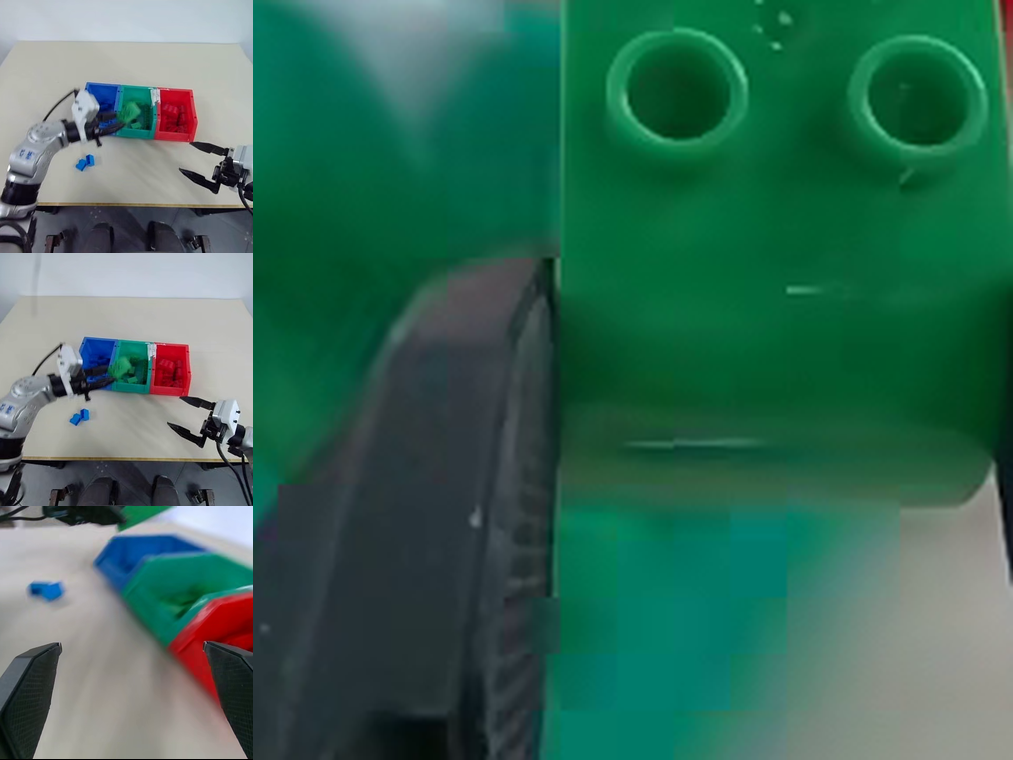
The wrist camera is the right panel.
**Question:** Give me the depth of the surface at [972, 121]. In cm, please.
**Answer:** Approx. 8.7cm

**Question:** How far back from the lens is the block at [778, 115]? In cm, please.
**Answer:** Approx. 9.0cm

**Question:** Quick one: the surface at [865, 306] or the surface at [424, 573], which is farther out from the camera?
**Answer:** The surface at [865, 306]

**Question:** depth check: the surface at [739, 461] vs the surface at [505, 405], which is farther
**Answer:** The surface at [739, 461]

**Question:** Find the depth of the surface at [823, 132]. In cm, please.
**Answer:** Approx. 9.0cm

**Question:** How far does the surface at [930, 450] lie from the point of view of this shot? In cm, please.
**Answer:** Approx. 9.2cm

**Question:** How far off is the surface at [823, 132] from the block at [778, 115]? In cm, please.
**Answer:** Approx. 0.3cm

